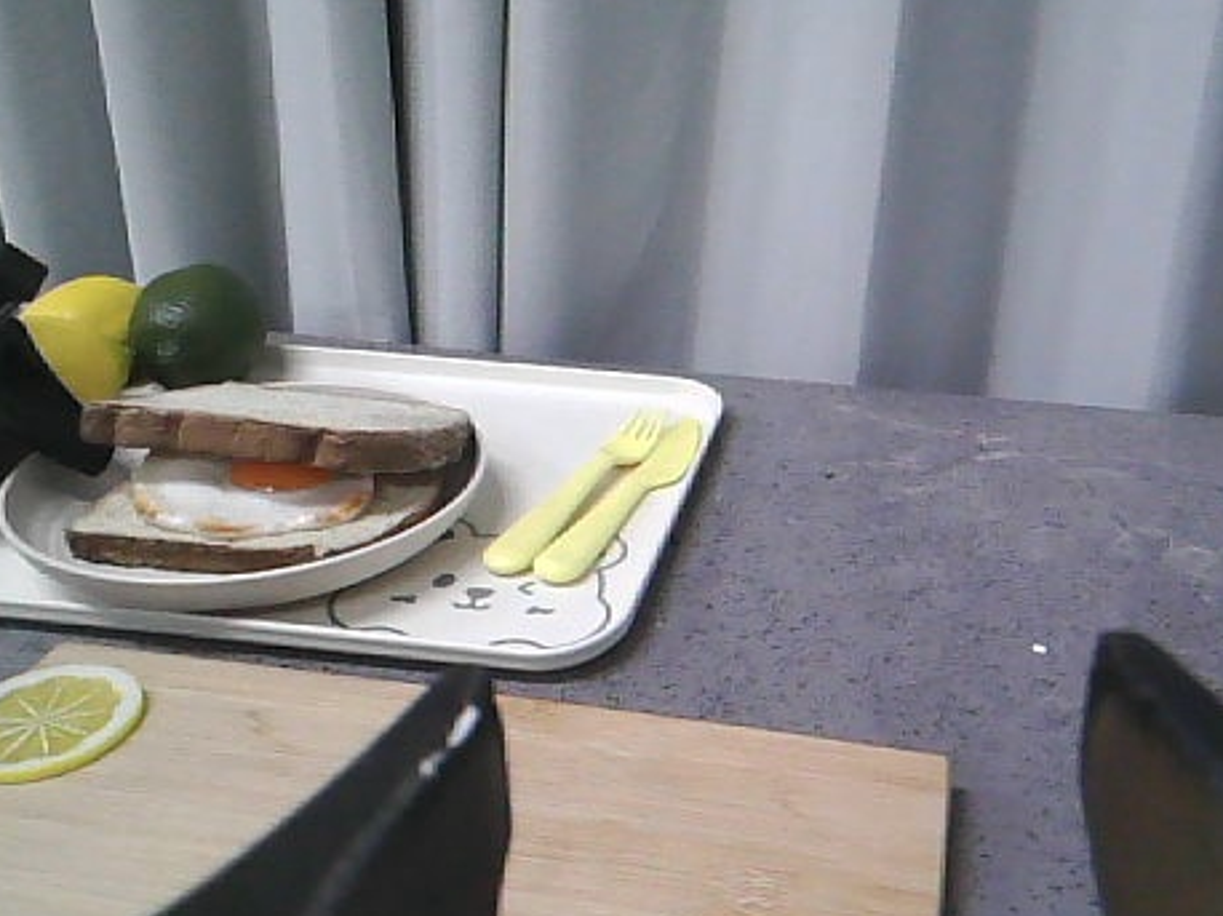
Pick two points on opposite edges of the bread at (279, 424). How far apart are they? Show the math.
True span ≈ 15.4 cm
Opposite edges: (88, 405), (465, 443)
Span in pixels = √((465 − 88)² + (443 − 405)²) = 379 px
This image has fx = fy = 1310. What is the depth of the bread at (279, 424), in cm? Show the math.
Depth = focal length × true span / span in pixels = 1310 × 15.4 / 379 = 53.2 cm
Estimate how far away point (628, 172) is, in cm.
78.0
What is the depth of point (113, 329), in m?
0.684
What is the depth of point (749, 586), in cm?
56.2
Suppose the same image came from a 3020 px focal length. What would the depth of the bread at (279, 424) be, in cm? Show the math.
Depth = focal length × true span / span in pixels = 3020 × 15.4 / 379 = 122.7 cm
